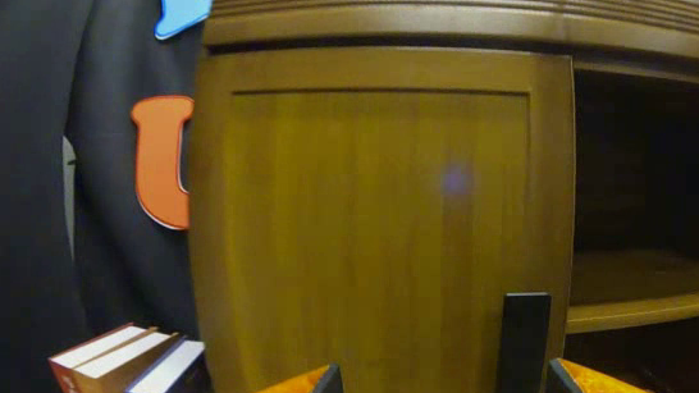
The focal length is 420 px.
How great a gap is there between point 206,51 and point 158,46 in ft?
2.067

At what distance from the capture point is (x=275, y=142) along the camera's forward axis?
0.862 ft

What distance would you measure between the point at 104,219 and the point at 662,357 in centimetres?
105.4

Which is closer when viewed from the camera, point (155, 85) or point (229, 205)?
point (229, 205)

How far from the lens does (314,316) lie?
0.269 metres

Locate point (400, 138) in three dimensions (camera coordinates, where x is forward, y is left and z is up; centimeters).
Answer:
(24.9, -3.1, 4.0)

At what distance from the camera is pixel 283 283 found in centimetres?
27.0

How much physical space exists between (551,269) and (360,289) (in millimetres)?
126

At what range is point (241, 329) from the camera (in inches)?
11.01

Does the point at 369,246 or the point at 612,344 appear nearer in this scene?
the point at 369,246

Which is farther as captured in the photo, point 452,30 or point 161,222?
point 161,222

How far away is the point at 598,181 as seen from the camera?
21.02 inches

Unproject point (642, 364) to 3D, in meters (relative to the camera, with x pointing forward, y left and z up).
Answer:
(0.487, -0.452, -0.322)

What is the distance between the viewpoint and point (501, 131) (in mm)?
239

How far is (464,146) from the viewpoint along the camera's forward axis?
0.243 meters

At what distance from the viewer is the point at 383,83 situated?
0.815ft

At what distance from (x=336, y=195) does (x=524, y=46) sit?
165mm

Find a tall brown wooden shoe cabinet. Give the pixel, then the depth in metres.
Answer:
[385, 263], 0.257 metres
